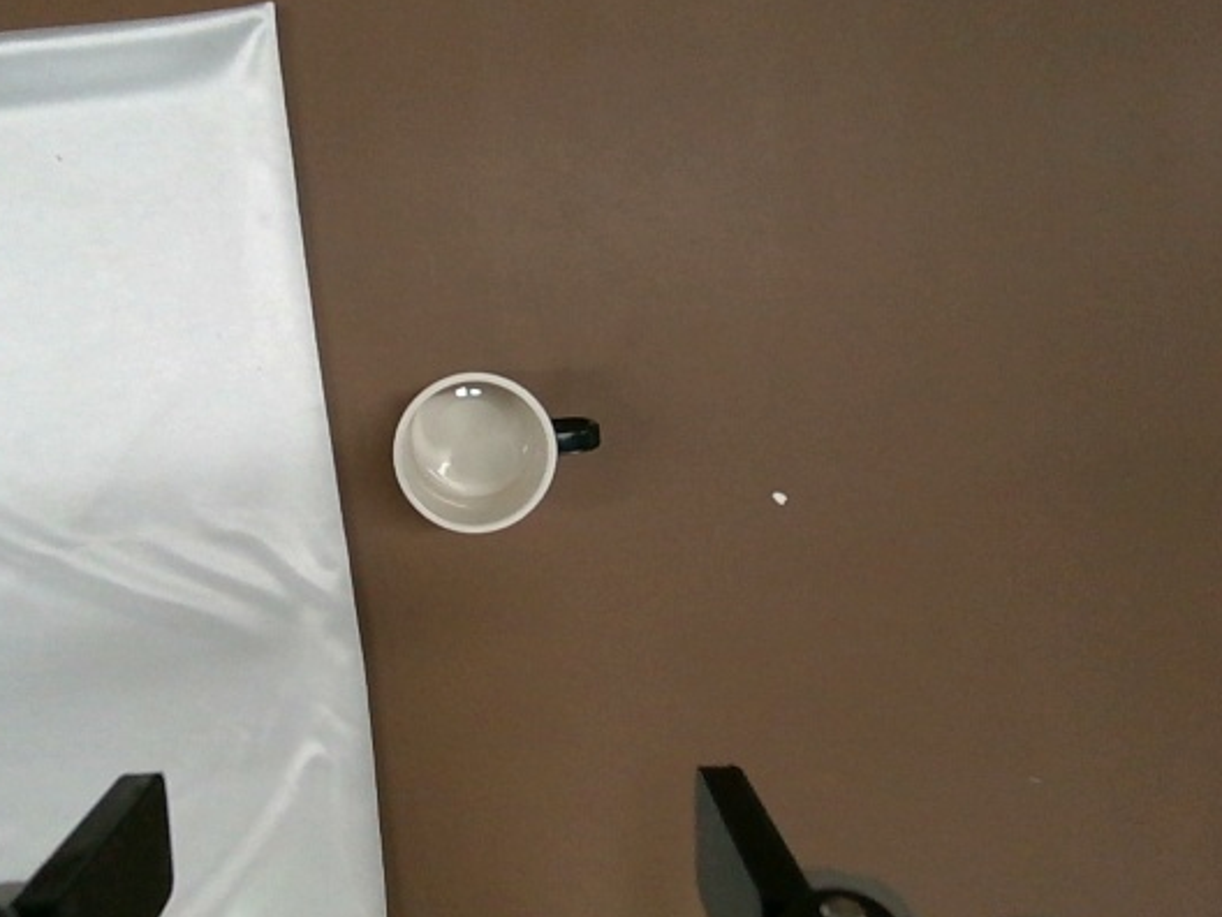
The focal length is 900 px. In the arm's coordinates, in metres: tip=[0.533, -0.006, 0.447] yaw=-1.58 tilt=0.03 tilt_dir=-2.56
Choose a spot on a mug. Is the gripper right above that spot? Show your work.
Mug: at (477, 452)
Spot straight below the gripper: (461, 454)
Error right in the picture ≈ 0.011 m
Error up in the picture ≈ 0.001 m
Picture right, in the arm's axes = (cos(yaw), sin(yaw)) = (cos(-1.58), sin(-1.58)) = (-0.009, -1.000)
Picture up, in the arm's axes = (-sin(yaw), cos(yaw)) = (1.000, -0.009)
Move = error right × picture right + error up × picture up = 0.011 × (-0.009, -1.000) + 0.001 × (1.000, -0.009) = (0.001, -0.011) m
Target = tip + move = (0.533, -0.006) + (0.001, -0.011) = (0.534, -0.017) m
Distance to move = √(0.001² + (-0.011)²) = 0.011 m
Lined up (within 0.02 m)? 0.011 < 0.02, so yes
